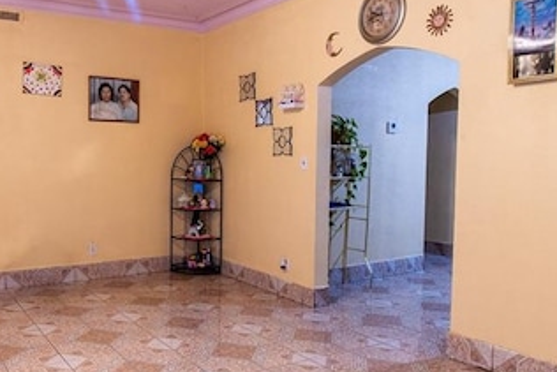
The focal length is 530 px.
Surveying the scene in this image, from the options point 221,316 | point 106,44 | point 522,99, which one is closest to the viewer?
point 522,99

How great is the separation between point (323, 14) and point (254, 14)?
1.05 m

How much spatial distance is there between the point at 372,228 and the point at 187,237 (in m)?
2.11

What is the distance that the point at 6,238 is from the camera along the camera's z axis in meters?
4.98

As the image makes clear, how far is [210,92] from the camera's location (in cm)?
624

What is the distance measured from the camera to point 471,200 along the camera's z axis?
12.3 ft

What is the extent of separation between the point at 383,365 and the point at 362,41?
8.04 feet

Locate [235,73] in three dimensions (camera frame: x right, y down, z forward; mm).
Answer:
(-497, -1219, 5823)

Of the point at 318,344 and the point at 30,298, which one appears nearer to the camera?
the point at 318,344

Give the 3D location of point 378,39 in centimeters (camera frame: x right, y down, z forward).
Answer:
(72, -110, 426)

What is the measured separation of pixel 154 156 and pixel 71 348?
288cm

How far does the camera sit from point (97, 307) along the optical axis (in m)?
4.52

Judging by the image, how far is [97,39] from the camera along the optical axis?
5.53 m

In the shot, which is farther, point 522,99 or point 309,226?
point 309,226

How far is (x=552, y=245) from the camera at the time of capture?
3334 millimetres

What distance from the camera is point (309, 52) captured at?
488 cm

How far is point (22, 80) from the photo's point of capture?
16.5 feet

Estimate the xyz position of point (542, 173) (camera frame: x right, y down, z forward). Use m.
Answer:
(1.50, -0.06, 3.38)

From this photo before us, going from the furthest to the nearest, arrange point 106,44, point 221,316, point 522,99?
point 106,44 → point 221,316 → point 522,99

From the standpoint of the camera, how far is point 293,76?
16.6 feet

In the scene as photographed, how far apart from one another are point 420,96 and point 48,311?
479 cm

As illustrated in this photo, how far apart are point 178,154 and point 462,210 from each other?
3.40 metres

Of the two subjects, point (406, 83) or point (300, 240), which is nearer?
point (300, 240)
